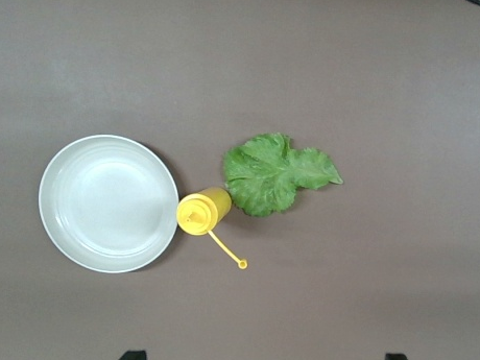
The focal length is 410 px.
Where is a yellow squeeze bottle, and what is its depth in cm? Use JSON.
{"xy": [200, 211], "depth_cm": 45.0}
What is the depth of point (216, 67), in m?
0.57
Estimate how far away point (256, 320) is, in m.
0.63
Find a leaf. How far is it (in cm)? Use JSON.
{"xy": [265, 171], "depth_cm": 58.4}
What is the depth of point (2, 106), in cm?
57.1
